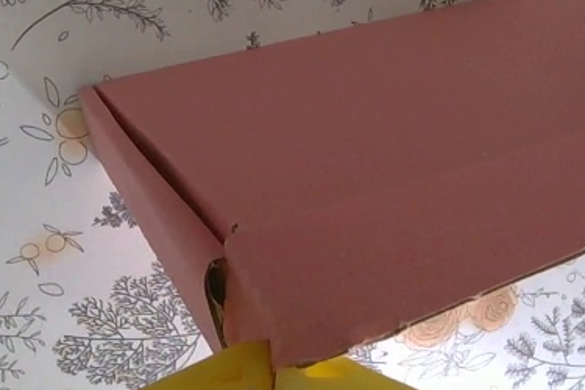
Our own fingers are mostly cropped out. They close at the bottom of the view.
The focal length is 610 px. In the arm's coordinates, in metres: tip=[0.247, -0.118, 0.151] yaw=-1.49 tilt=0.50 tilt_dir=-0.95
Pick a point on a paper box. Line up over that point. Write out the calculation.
Paper box: pixel (328, 187)
Where the gripper would land: (226, 317)
Offset right in the image ≈ 0.021 m
Offset up in the image ≈ 0.022 m
Image right, in the arm's axes = (cos(yaw), sin(yaw)) = (cos(-1.49), sin(-1.49)) = (0.081, -0.997)
Image up, in the arm's axes = (-sin(yaw), cos(yaw)) = (0.997, 0.081)
Move = offset right · image right + offset up · image up = 0.021 · (0.081, -0.997) + 0.022 · (0.997, 0.081) = (0.024, -0.019) m
Goal = tip + move = (0.247, -0.118) + (0.024, -0.019) = (0.271, -0.137) m
Distance to move = √(0.024² + (-0.019)²) = 0.031 m
Lined up before moving (within 0.02 m)? 0.031 ≥ 0.02, so no
